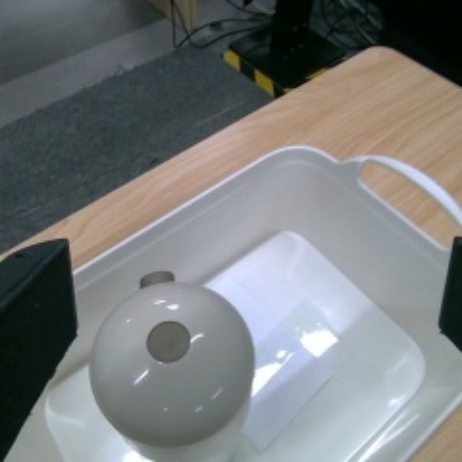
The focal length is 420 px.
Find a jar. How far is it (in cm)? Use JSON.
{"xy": [174, 370], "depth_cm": 13.5}
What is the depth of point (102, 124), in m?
1.333
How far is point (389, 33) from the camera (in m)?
1.221
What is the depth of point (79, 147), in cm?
127.9
